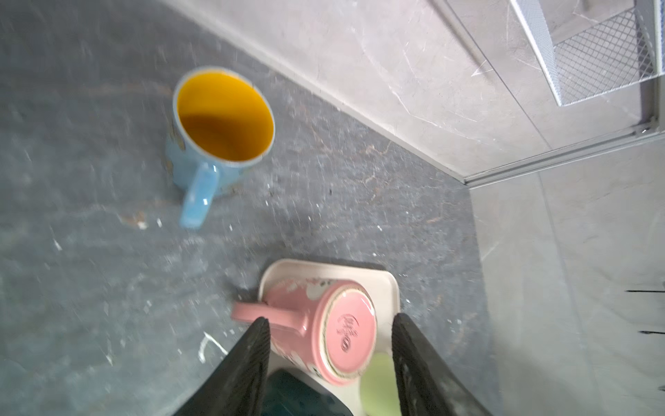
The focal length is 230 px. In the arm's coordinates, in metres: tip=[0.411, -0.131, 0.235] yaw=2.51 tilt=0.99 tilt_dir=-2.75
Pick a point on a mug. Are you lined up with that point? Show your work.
Mug: pixel (222, 103)
Spot straight below the gripper: (204, 302)
Gap right in the image ≈ -0.029 m, ignoring height (the point only appears right of the landing spot because of the viewpoint)
Gap up in the image ≈ 0.180 m
Image right, in the arm's axes = (cos(yaw), sin(yaw)) = (cos(2.51), sin(2.51)) = (-0.807, 0.590)
Image up, in the arm's axes = (-sin(yaw), cos(yaw)) = (-0.590, -0.807)
Move = gap right · image right + gap up · image up = -0.029 · (-0.807, 0.590) + 0.180 · (-0.590, -0.807) = (-0.083, -0.162) m
Goal = tip + move = (0.411, -0.131) + (-0.083, -0.162) = (0.328, -0.293) m
Length of the move = √((-0.083)² + (-0.162)²) = 0.182 m
Lined up (within 0.02 m)? 0.182 ≥ 0.02, so no
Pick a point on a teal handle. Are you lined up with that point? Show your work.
Teal handle: pixel (202, 189)
Spot straight below the gripper: (204, 302)
Gap right in the image ≈ -0.035 m
Gap up in the image ≈ 0.086 m
Image right, in the arm's axes = (cos(yaw), sin(yaw)) = (cos(2.51), sin(2.51)) = (-0.807, 0.590)
Image up, in the arm's axes = (-sin(yaw), cos(yaw)) = (-0.590, -0.807)
Move = gap right · image right + gap up · image up = -0.035 · (-0.807, 0.590) + 0.086 · (-0.590, -0.807) = (-0.022, -0.090) m
Goal = tip + move = (0.411, -0.131) + (-0.022, -0.090) = (0.389, -0.221) m
Length of the move = √((-0.022)² + (-0.090)²) = 0.093 m
Lined up (within 0.02 m)? 0.093 ≥ 0.02, so no
